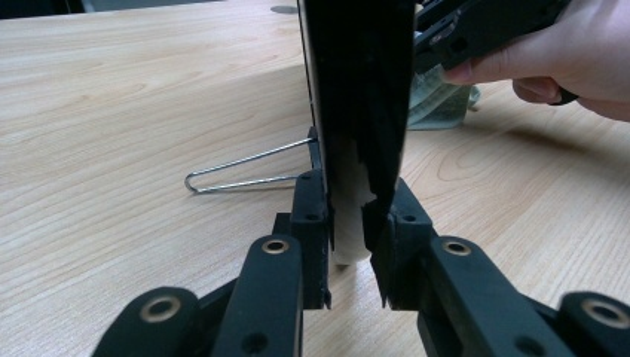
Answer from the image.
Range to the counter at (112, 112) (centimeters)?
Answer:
The camera is 23.3 cm from the counter at (112, 112).
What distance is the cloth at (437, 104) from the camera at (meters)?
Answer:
0.227 m, roughly.
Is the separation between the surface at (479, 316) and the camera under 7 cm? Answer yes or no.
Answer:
yes
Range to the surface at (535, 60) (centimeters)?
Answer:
Depth: 17.8 cm.
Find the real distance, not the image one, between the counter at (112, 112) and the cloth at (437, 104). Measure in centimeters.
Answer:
About 23.4 cm, straight-line.
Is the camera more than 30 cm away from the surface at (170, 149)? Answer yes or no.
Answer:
no
